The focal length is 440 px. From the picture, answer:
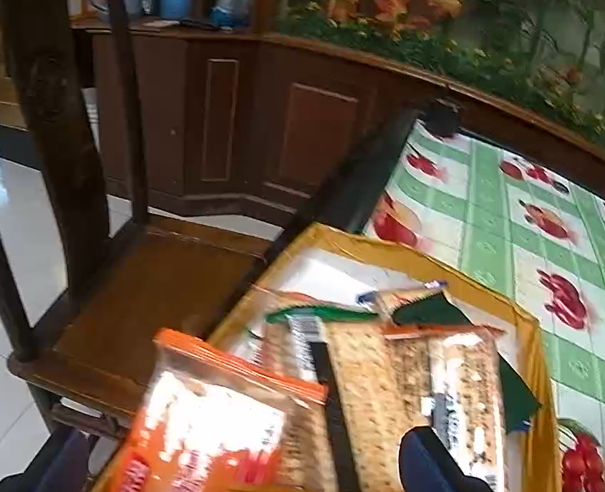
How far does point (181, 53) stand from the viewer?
132.8 centimetres

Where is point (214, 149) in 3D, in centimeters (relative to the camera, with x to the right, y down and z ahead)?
(-31.7, -36.5, 159.4)

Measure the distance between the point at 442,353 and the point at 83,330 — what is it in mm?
531

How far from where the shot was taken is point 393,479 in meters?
0.152

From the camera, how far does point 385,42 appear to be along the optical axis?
133.4cm

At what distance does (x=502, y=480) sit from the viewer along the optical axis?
0.162 m

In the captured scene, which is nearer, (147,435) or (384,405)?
(147,435)

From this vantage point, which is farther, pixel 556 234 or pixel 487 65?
pixel 487 65

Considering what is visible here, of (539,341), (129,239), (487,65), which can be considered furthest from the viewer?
(487,65)

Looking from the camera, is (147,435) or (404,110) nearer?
(147,435)

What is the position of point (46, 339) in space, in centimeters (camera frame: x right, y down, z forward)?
(-36.0, 12.4, 53.7)

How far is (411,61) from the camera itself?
1.340m

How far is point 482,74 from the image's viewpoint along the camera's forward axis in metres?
1.303

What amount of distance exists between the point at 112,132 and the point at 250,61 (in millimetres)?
615

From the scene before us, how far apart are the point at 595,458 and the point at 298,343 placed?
10.10 inches

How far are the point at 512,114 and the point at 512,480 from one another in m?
1.307

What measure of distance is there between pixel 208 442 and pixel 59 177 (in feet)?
1.653

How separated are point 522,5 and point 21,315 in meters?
1.540

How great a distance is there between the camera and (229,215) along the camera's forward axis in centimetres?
173.2

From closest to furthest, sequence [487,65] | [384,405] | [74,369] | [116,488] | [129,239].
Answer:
[116,488]
[384,405]
[74,369]
[129,239]
[487,65]

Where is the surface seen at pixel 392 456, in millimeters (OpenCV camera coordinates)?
(38, 82, 159)

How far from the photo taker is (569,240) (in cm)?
52.5

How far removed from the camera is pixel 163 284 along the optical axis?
0.677 m
